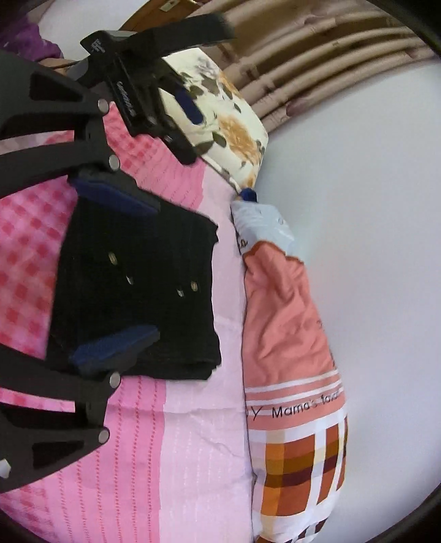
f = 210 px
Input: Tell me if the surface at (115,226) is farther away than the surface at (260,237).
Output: No.
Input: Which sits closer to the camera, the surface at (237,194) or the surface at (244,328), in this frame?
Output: The surface at (244,328).
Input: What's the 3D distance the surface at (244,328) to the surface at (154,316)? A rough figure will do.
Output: 21 cm.
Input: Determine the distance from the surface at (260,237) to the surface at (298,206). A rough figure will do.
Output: 23 cm.
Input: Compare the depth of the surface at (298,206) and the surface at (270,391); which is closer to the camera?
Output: The surface at (270,391).
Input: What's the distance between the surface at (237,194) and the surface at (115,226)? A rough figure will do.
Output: 44 cm.
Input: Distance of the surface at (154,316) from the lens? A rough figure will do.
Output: 21 cm.
